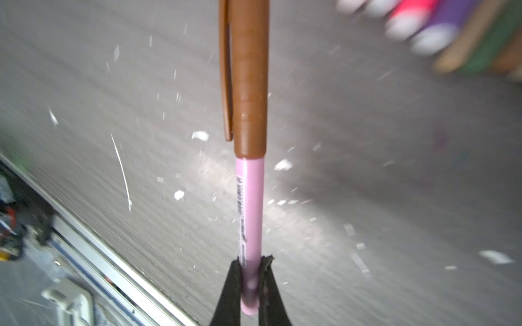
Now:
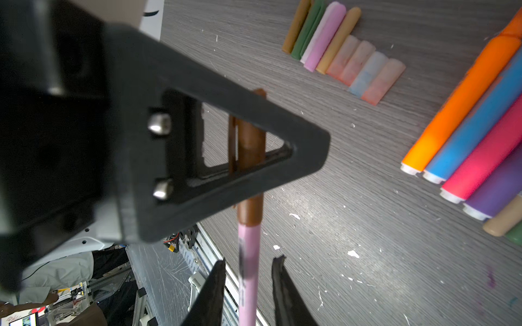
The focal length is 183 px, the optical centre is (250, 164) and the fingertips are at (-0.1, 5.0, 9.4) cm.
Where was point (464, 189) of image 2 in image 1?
[427, 6]
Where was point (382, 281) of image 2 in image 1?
[320, 189]
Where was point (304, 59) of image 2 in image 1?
out of view
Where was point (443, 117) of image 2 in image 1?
out of view
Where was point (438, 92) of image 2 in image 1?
out of view
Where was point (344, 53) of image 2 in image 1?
out of view
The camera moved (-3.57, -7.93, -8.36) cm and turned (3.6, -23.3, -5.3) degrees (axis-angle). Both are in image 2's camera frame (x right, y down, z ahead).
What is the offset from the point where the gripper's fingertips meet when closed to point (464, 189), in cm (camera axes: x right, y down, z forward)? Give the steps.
In image 1: (427, 6)
Lens distortion: small
Corrected for the turn = (427, 6) rotated by (-3.6, 23.3, 5.3) degrees = (689, -63)
Parallax in y = -63 − 189 = -252 px
Pixels from centre = -63 − 164 = -227 px
Depth = (focal length × move down − pixels from centre × move ahead) ÷ parallax = (183 × (-7.93) − (-227) × (-8.36)) ÷ (-252) = (-1451.19 − 1897.72) ÷ (-252) = -3348.91 ÷ (-252) = 13.3 cm
Right of the camera = (x − centre x) × depth ÷ focal length = (464 − 250) × 13.3 ÷ 183 = 15.6 cm
Down from the camera = (y − centre y) × depth ÷ focal length = (189 − 164) × 13.3 ÷ 183 = 1.8 cm
Offset = (right, down, depth) − fingertips = (15.6, 1.8, 13.3) − (-0.1, 5.0, 9.4) = (15.7, -3.2, 3.9) cm
Would closing now pinch that exact spot? no
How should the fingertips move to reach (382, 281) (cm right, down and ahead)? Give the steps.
In image 1: (320, 189)
Lens distortion: small, but non-square pixels can throw off triangulation
Depth by eye ≈ 18.7 cm
Right of the camera ≈ 13.5 cm
Down from the camera ≈ 11.2 cm
Offset = (right, down, depth) − fingertips = (13.5, 11.2, 18.7) − (-0.1, 5.0, 9.4) = (13.6, 6.2, 9.3) cm
Would closing now pinch that exact spot? no
